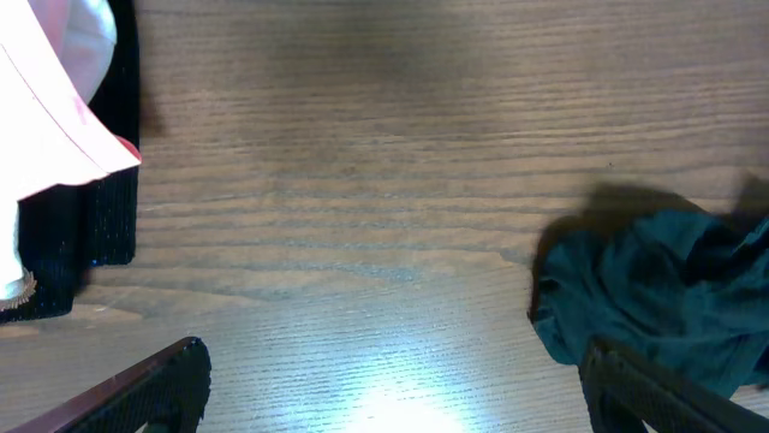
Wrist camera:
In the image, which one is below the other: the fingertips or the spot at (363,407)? In the image, the spot at (363,407) is below the fingertips.
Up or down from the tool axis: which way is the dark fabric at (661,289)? In the tool frame, the vertical direction toward the dark fabric at (661,289) is down.
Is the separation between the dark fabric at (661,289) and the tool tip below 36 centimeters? yes
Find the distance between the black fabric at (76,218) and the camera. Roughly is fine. The black fabric at (76,218) lies at roughly 22 centimeters from the camera.
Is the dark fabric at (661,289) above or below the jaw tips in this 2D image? In the 2D image, the dark fabric at (661,289) is above the jaw tips.
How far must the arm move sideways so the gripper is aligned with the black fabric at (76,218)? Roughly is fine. To be in line with the black fabric at (76,218), the fingertips should slide 18 centimeters to the left.
